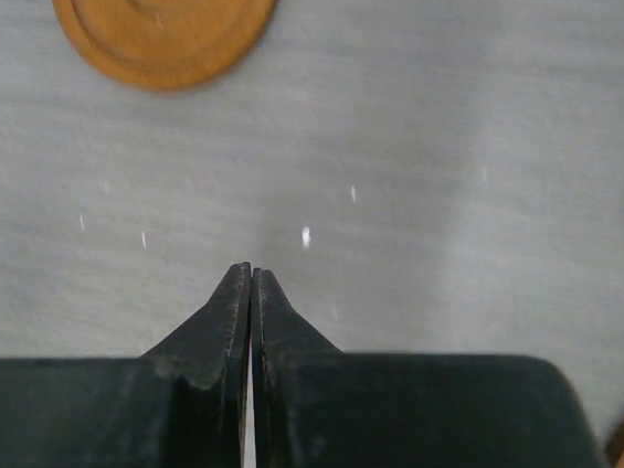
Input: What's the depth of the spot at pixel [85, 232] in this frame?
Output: Roughly 9.1 inches.
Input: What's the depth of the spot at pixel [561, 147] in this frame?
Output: Roughly 8.3 inches.
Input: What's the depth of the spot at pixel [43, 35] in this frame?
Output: Roughly 8.8 inches.
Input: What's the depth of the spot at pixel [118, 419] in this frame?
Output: Roughly 1.2 inches.
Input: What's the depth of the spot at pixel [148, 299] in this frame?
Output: Roughly 9.2 inches.
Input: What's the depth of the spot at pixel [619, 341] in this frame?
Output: Roughly 8.5 inches.
